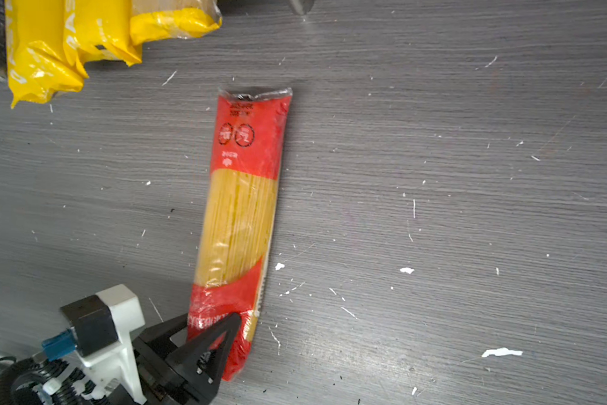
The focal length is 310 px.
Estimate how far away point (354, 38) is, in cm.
31.3
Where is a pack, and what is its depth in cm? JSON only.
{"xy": [244, 199], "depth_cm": 30.7}
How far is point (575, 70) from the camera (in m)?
0.27
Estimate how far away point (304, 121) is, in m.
0.33
